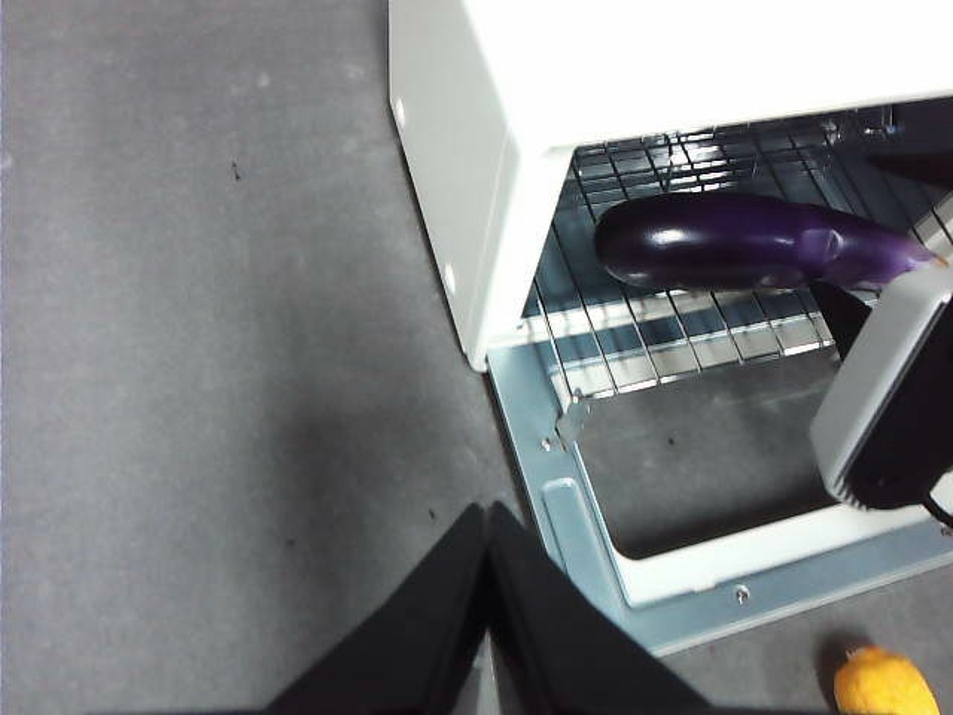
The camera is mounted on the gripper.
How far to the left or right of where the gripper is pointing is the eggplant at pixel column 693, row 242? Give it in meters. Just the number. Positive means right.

0.090

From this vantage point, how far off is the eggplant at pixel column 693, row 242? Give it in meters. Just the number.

0.301

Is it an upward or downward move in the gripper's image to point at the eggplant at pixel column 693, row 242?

up

